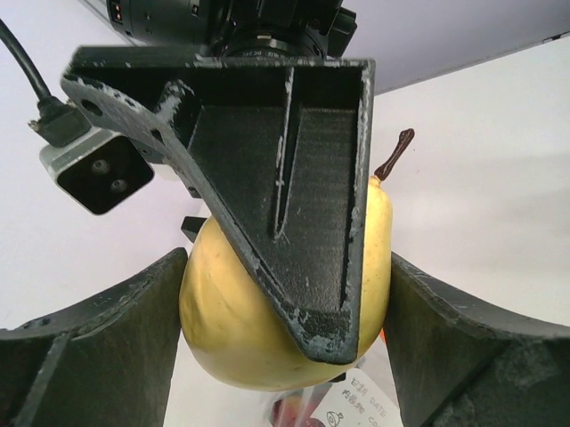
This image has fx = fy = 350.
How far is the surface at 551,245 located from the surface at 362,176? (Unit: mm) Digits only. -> 342
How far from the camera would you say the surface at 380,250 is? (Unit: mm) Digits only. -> 108
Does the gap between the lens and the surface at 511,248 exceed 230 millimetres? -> Yes
